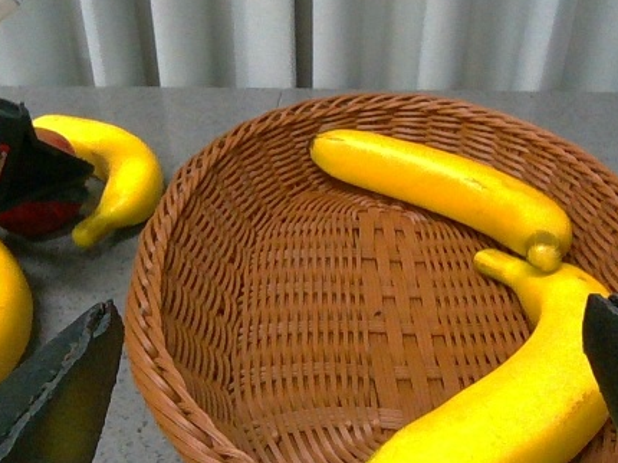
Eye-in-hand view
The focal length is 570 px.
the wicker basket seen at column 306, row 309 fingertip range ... 21.5cm
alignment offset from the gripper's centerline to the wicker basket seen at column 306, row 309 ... 0.1cm right, then 14.5cm down
